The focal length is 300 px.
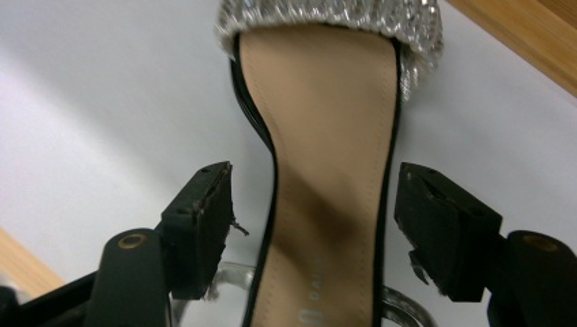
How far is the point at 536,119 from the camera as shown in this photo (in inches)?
6.06

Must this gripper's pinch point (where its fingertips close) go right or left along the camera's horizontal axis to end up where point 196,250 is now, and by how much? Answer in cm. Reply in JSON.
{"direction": "left", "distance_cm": 3.0}

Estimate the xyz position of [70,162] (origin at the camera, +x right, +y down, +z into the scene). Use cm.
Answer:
(-12.1, 0.0, 16.2)

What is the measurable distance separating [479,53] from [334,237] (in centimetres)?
12.6

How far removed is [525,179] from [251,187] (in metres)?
0.144

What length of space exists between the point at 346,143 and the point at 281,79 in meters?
0.044

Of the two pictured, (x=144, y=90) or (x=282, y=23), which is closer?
(x=282, y=23)

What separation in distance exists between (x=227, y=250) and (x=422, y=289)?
0.342 ft

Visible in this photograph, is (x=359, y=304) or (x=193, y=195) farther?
(x=359, y=304)

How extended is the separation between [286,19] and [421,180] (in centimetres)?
9.7

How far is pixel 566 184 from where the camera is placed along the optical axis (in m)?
0.153

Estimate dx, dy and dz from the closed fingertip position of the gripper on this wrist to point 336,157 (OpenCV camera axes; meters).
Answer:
(0.013, -0.009, 0.020)

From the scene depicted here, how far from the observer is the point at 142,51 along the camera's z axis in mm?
163

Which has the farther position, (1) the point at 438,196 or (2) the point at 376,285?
(2) the point at 376,285

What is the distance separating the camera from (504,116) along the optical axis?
15.5 cm

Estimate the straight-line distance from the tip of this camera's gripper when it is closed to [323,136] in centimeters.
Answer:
3.1

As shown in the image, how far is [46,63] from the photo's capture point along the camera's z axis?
166 millimetres

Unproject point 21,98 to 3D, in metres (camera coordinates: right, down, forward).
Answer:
(-0.150, -0.036, 0.166)

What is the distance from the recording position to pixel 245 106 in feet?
0.493

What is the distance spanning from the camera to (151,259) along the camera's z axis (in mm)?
59

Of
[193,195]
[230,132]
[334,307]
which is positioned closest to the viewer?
[193,195]

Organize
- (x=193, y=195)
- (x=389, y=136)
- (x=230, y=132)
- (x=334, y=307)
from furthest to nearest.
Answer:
(x=230, y=132)
(x=389, y=136)
(x=334, y=307)
(x=193, y=195)

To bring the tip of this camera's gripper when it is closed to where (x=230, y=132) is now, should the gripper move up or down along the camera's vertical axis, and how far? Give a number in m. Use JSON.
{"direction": "up", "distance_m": 0.023}

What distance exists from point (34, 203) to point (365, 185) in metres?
0.177

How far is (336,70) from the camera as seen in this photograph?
14.1cm

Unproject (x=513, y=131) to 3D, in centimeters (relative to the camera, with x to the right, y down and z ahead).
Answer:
(11.9, -1.7, 15.4)

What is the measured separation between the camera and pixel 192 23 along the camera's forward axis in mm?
163
